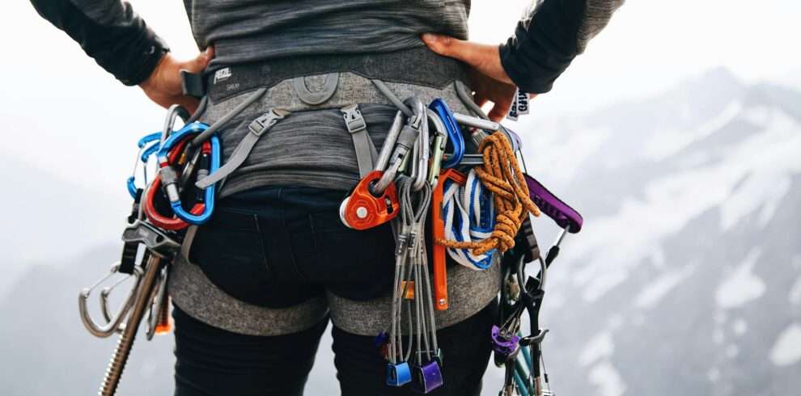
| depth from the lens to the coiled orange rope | 1.2 m |
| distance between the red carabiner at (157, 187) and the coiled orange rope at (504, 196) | 0.4 m |
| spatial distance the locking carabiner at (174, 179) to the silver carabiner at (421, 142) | 0.3 m |
